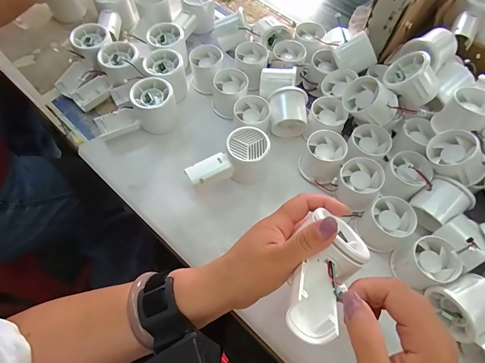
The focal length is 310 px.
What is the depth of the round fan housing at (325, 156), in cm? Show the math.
Opposite edges: (333, 131), (312, 182)
Physical size: about 7.4 cm
Size in the image = sqrt((333 - 312)^2 + (182 - 131)^2) = 55 px
Depth = focal length * physical size / size in the image = 310 * 7.4 / 55 = 41.7 cm
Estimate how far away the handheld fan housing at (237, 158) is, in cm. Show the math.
Opposite edges: (193, 185), (262, 130)
Physical size: about 11.4 cm
Size in the image = sqrt((262 - 193)^2 + (185 - 130)^2) = 88 px
Depth = focal length * physical size / size in the image = 310 * 11.4 / 88 = 40.2 cm
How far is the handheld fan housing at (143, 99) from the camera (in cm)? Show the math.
Opposite edges: (94, 118), (178, 118)
Physical size: about 11.9 cm
Size in the image = 178 - 94 = 84 px
Depth = focal length * physical size / size in the image = 310 * 11.9 / 84 = 43.9 cm
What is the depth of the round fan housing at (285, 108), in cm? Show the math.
Opposite edges: (287, 86), (287, 137)
Physical size: about 7.5 cm
Size in the image = 137 - 86 = 51 px
Depth = focal length * physical size / size in the image = 310 * 7.5 / 51 = 45.6 cm
